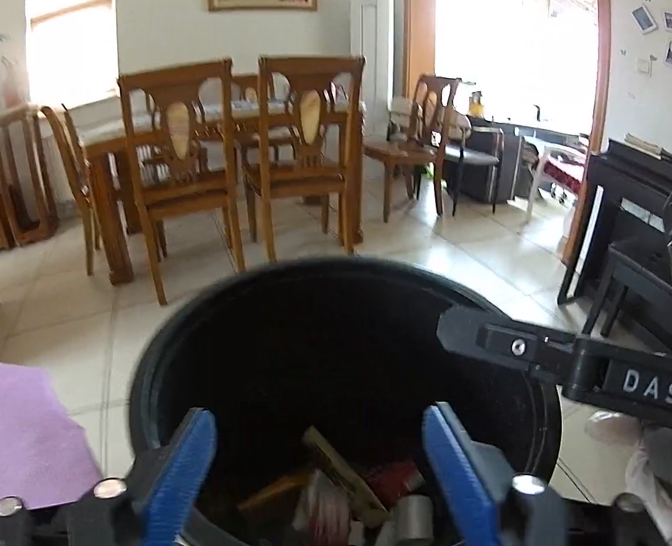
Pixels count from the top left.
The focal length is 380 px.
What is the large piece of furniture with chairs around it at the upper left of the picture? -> It is a wooden dining table.
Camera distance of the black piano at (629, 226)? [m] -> 1.48 m.
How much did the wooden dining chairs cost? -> I can't tell the price of the chairs from the photo.
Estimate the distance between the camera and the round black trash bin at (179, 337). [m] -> 0.25 m.
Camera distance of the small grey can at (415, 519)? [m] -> 0.31 m.
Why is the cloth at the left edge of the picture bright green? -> It isn't green; it's light purple.
